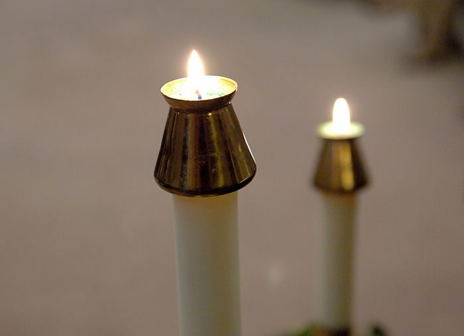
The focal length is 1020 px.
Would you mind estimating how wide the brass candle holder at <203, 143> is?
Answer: 41 mm
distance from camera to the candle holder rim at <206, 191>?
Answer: 479 mm
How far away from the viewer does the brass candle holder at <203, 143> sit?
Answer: 487 mm
